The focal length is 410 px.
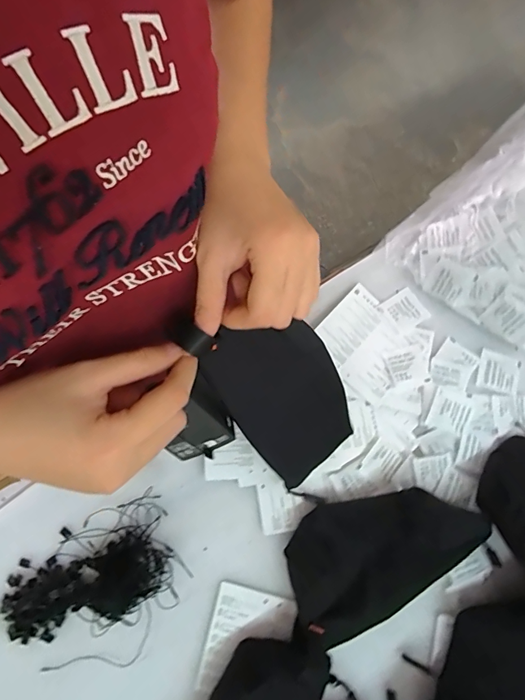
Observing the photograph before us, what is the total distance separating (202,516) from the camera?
39.3cm

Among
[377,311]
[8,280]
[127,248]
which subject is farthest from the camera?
[377,311]

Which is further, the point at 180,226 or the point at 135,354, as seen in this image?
the point at 135,354

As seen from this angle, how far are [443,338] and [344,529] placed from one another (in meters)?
0.22

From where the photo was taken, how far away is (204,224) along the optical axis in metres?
0.24

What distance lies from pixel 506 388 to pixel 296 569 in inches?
10.76

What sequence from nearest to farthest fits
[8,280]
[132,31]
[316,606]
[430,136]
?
[132,31] → [8,280] → [316,606] → [430,136]

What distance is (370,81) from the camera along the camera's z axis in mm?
1455

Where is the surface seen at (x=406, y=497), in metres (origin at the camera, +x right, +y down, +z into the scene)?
(0.130, 0.132, 0.366)

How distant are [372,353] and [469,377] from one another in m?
0.10

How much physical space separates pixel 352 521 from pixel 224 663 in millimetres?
170

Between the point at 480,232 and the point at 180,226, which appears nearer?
the point at 180,226

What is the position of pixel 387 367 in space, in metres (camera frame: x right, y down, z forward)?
(0.128, 0.018, 0.417)

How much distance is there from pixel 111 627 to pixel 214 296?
320mm

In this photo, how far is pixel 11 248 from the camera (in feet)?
0.57

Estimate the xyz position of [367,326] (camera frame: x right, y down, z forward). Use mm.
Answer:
(110, -25, 428)

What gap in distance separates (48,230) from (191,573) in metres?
0.32

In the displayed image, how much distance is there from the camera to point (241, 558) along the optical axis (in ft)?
1.26

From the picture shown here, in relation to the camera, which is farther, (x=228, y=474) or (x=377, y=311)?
(x=377, y=311)

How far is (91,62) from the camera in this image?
0.514 ft

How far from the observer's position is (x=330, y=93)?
1409mm

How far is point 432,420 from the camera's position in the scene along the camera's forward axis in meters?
0.40

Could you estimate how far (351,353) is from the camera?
422 millimetres
